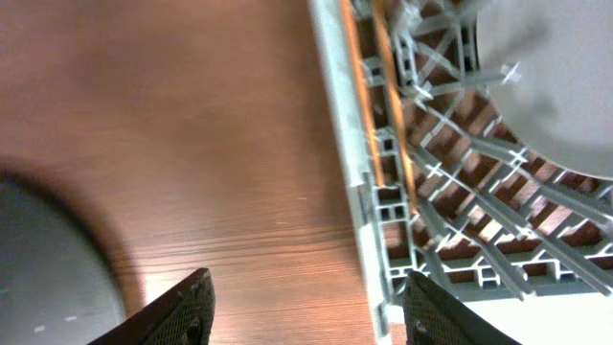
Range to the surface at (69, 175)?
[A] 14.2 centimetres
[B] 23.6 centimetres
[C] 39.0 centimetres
C
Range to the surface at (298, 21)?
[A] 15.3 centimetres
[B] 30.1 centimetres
B
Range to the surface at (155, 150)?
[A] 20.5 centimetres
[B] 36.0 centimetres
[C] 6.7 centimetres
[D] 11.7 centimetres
B
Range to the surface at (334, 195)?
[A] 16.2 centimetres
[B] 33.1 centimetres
B
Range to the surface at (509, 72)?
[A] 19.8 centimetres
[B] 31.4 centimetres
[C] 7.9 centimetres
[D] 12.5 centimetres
A
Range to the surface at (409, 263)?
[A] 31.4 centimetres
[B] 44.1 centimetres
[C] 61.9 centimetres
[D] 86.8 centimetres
A
